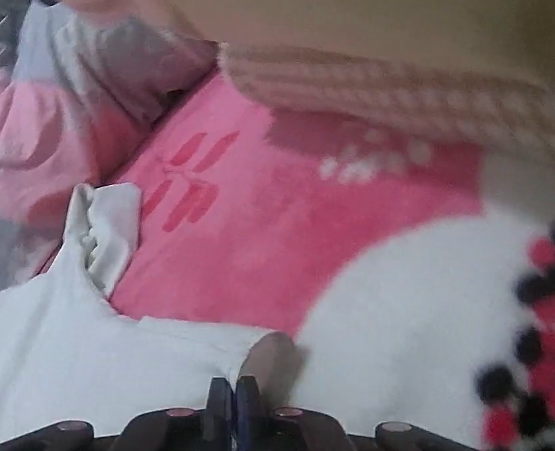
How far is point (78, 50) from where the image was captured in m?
0.561

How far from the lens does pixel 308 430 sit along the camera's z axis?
92mm

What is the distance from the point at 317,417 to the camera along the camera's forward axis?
0.101 meters

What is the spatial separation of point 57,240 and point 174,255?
367mm

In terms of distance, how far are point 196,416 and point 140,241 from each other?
26.3cm

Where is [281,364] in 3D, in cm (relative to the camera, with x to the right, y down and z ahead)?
(0.2, 4.8, 16.8)

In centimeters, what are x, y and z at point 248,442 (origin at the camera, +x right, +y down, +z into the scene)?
(-0.5, 4.4, 9.5)

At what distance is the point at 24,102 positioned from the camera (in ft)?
1.926

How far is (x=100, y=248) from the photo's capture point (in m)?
0.354

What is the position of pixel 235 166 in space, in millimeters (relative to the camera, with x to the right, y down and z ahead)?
(-26, -37, 312)

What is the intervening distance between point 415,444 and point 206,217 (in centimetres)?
22.4

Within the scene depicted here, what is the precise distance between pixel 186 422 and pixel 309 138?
195mm

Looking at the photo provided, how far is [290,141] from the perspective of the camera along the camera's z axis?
0.282 meters

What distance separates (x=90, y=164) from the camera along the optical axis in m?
0.589

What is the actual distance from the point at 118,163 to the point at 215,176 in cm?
33.6

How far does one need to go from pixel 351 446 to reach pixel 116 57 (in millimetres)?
589

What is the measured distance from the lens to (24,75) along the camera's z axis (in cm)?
61.5

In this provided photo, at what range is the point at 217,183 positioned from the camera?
31.6 cm
